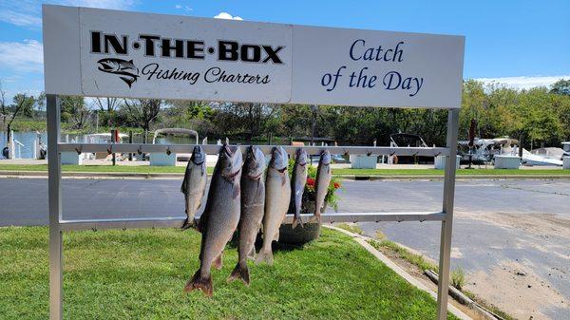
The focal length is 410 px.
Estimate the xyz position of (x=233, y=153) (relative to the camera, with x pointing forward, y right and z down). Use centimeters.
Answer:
(243, -30, -4)

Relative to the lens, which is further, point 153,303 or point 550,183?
point 550,183

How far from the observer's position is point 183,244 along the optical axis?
20.8 feet

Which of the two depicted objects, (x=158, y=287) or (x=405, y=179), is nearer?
(x=158, y=287)

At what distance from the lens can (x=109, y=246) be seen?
240 inches

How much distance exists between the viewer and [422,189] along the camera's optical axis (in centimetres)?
1616

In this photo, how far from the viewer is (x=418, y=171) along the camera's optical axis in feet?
73.4

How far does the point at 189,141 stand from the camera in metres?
38.0

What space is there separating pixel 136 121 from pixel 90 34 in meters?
52.4

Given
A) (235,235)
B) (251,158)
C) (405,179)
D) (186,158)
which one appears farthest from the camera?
(186,158)

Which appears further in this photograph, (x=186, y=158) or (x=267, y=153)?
(x=186, y=158)

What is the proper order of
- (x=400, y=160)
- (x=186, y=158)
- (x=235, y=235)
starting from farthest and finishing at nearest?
1. (x=400, y=160)
2. (x=186, y=158)
3. (x=235, y=235)

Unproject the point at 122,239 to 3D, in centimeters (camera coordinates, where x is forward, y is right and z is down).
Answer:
(644, -253, 124)

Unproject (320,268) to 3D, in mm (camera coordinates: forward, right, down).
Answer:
(5500, 472, 1435)

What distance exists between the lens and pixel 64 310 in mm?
4012

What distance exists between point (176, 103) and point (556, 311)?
175 ft

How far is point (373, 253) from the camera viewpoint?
6.43 m

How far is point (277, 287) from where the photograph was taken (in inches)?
189

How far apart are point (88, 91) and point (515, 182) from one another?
21328 millimetres

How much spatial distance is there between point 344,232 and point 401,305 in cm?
320

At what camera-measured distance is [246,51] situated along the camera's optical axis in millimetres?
3000

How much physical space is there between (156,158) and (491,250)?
1720 centimetres

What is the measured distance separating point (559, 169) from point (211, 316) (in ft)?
103
